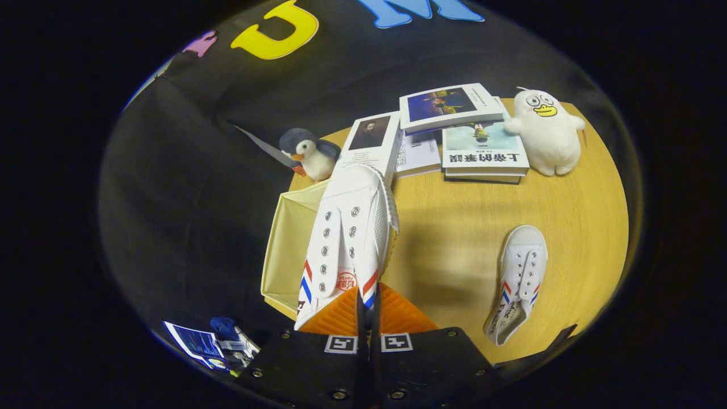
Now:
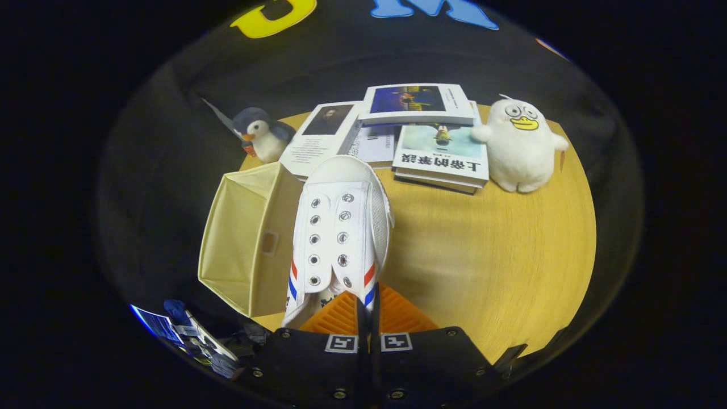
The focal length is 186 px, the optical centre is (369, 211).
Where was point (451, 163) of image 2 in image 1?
[494, 157]
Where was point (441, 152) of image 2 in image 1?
[483, 148]
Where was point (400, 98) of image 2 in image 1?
[432, 104]
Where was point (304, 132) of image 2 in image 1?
[350, 147]
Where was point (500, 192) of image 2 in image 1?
[541, 177]
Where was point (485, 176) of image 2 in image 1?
[525, 164]
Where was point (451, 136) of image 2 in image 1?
[487, 132]
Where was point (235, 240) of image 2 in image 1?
[298, 253]
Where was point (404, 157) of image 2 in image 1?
[451, 157]
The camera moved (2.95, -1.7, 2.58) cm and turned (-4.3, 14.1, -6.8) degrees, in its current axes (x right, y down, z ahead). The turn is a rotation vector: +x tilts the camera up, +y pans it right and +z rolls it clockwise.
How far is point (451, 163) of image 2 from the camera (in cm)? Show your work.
In image 1: (494, 157)
Lens distortion: too large to triangulate
Depth by eye ≈ 28.9 cm
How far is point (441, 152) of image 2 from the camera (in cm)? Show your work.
In image 1: (483, 148)
Lens distortion: too large to triangulate
Depth by eye ≈ 30.3 cm
